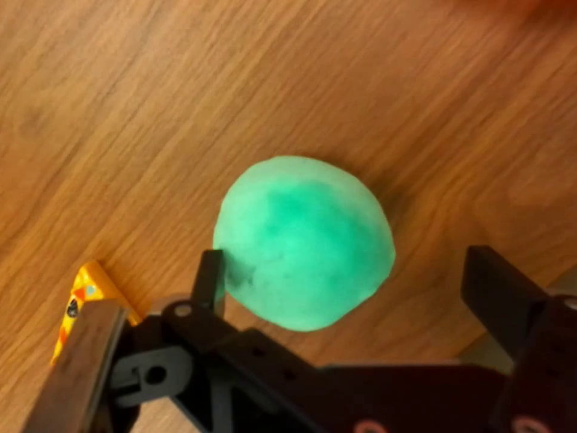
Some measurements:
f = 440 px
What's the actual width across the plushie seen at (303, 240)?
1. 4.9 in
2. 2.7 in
2.

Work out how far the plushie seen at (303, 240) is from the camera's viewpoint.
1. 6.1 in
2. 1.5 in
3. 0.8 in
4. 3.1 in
1.

